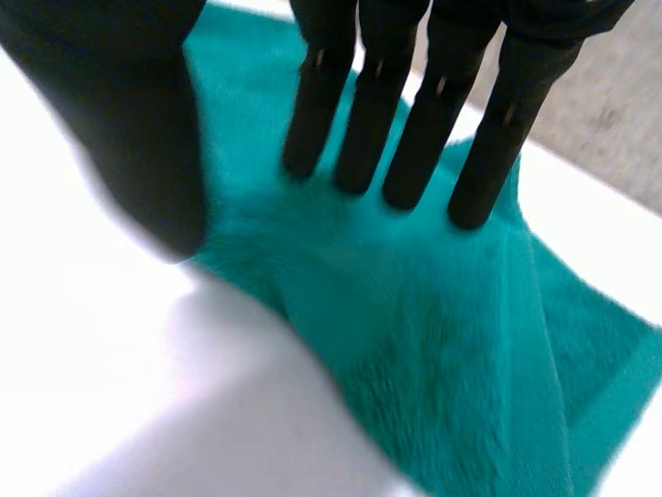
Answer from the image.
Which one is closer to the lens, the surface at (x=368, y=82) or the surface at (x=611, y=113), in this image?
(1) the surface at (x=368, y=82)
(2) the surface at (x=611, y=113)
1
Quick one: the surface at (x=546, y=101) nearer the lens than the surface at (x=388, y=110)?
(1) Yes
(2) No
2
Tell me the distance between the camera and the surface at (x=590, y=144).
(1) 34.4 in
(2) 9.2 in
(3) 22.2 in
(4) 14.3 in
3
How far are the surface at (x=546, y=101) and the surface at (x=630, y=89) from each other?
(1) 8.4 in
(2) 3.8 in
2
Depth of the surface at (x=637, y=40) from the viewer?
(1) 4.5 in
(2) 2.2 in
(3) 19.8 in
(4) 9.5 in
3
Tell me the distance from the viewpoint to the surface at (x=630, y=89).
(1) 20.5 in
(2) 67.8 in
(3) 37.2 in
1
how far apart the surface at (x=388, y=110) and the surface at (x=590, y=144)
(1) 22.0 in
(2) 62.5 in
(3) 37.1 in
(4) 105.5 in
1
